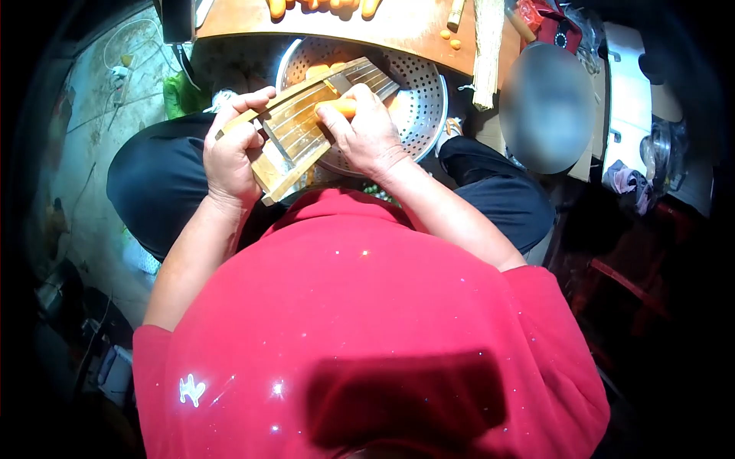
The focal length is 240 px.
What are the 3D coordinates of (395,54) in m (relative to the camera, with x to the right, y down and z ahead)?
(0.058, -0.382, 0.443)

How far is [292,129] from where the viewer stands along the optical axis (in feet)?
0.83

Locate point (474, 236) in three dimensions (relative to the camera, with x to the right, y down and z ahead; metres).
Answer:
(0.121, 0.019, 0.255)

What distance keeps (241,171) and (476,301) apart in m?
0.23

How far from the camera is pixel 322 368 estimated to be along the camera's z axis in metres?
0.12

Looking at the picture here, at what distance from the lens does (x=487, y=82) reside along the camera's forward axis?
14.81 inches

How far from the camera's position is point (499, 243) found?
256mm

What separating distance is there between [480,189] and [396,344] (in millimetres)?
319

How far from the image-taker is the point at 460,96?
0.62m

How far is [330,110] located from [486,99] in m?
0.34

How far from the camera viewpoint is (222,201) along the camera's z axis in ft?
0.66

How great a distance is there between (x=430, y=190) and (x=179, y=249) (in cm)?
29.4

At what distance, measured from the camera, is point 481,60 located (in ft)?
1.19

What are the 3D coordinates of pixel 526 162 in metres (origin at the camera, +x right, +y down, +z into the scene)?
(0.551, -0.203, 0.682)

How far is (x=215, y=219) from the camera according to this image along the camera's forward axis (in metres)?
0.20

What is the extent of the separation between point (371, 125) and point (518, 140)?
715 mm

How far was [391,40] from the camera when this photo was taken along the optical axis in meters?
0.34

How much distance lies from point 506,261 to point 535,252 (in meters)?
1.22
